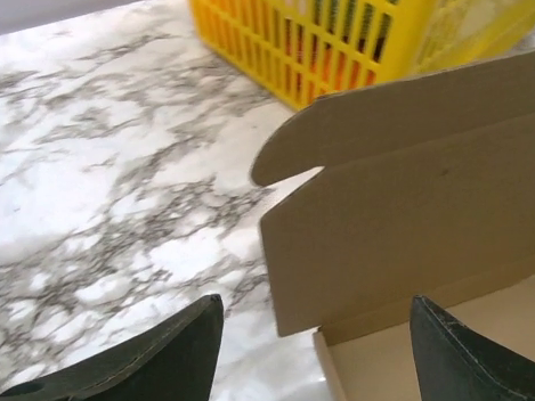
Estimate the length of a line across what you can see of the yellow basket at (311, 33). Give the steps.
Physical span ~ 38.5 cm
Edges: (203, 40), (518, 40)
Span in the image = 518 - 203 = 315 px
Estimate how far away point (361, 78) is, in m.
0.359
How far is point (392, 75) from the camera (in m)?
0.338
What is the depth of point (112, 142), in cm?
41.4
